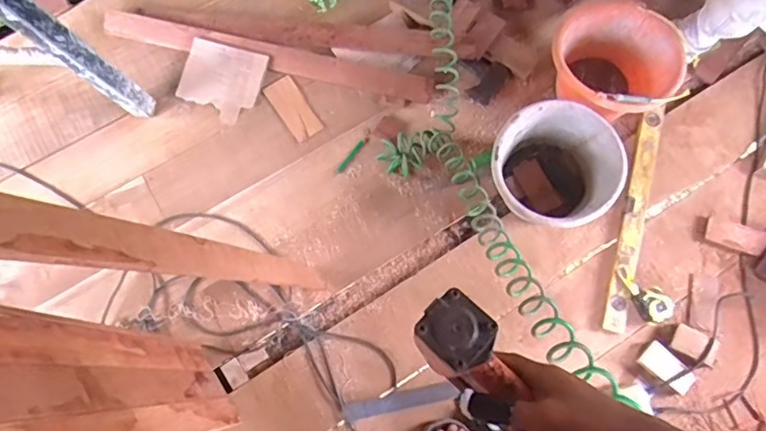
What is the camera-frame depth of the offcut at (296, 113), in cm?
146.4
